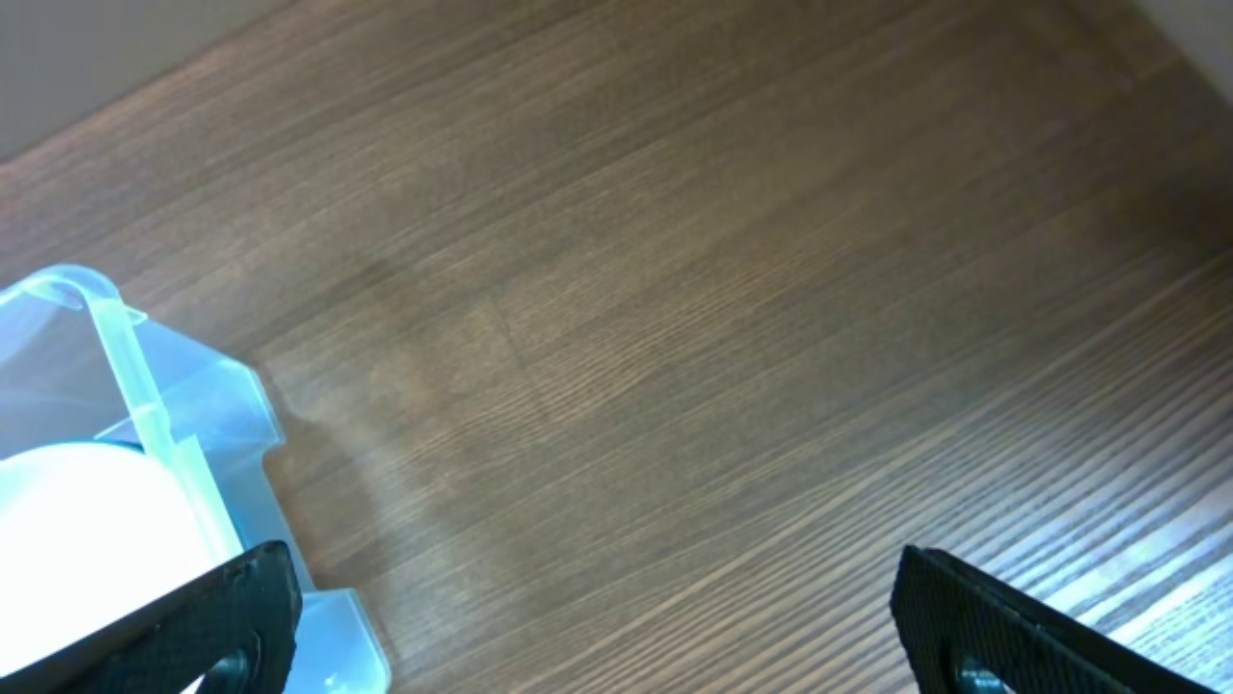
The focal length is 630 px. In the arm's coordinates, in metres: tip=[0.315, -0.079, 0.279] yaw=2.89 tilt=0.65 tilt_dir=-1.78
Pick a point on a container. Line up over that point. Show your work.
Container: pixel (157, 376)
Where the gripper would land: (630, 508)
Offset right in the picture ~ -0.223 m
Offset up in the picture ~ 0.061 m
Picture right, in the arm's axes = (cos(yaw), sin(yaw)) = (cos(2.89), sin(2.89)) = (-0.969, 0.249)
Picture up, in the arm's axes = (-sin(yaw), cos(yaw)) = (-0.249, -0.969)
Move = offset right * picture right + offset up * picture up = -0.223 * (-0.969, 0.249) + 0.061 * (-0.249, -0.969) = (0.201, -0.115) m
Goal = tip + move = (0.315, -0.079) + (0.201, -0.115) = (0.516, -0.194) m
Length of the move = sqrt(0.201**2 + (-0.115)**2) = 0.232 m
Already lined up (within 0.02 m)? 0.232 >= 0.02, so no
